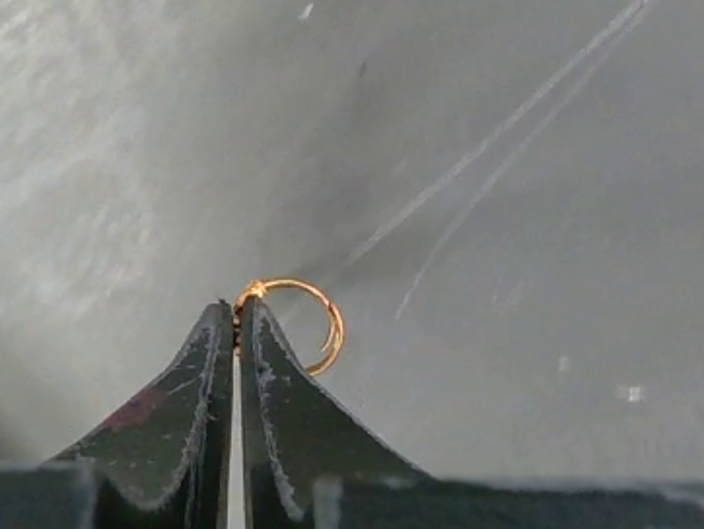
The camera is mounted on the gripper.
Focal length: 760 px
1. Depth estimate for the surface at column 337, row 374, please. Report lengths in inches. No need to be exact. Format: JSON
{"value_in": 7}
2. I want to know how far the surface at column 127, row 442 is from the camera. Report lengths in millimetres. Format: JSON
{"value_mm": 81}
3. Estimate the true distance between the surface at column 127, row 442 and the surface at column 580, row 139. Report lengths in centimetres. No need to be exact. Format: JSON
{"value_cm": 11}
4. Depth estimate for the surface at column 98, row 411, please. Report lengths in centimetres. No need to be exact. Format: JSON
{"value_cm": 18}
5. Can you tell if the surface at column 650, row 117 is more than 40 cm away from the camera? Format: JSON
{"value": false}
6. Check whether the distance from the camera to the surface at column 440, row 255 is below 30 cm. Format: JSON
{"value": true}
